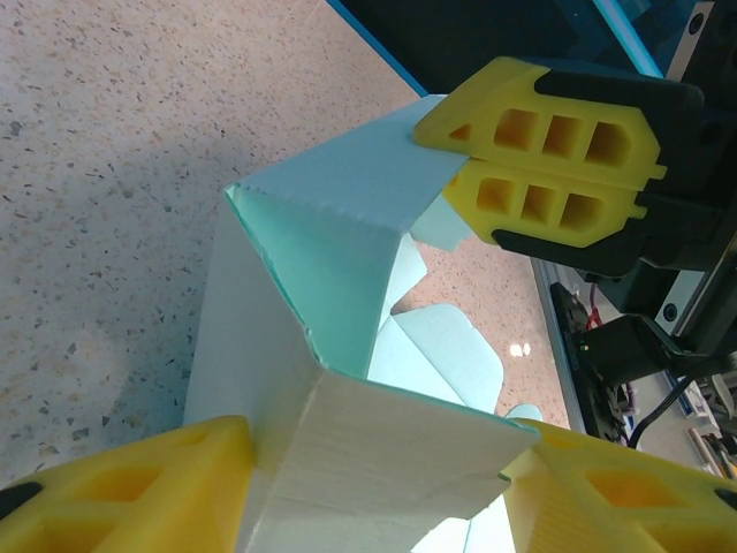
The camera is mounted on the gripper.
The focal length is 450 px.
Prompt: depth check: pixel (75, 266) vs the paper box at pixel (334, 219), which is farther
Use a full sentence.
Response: Of pixel (75, 266) and the paper box at pixel (334, 219), the more remote from the camera is pixel (75, 266).

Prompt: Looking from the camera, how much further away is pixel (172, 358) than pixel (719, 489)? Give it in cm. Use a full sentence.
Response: Relative to the camera, pixel (172, 358) is deeper than pixel (719, 489) by 10.8 cm.

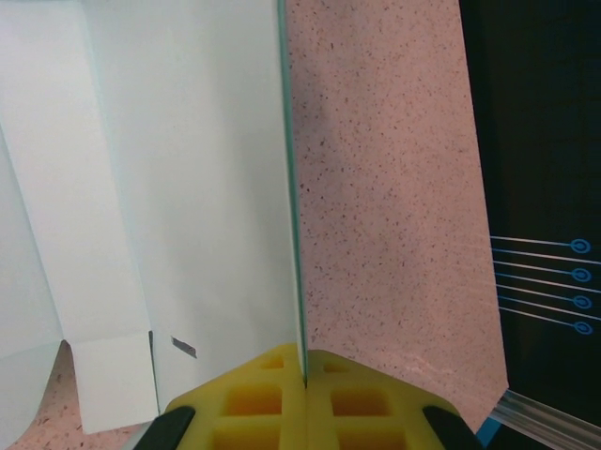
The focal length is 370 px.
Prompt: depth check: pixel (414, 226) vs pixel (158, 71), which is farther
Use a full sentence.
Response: Of pixel (414, 226) and pixel (158, 71), the more remote from the camera is pixel (414, 226).

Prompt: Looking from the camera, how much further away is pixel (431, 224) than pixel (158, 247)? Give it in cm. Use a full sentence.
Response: Relative to the camera, pixel (431, 224) is deeper than pixel (158, 247) by 20.1 cm.

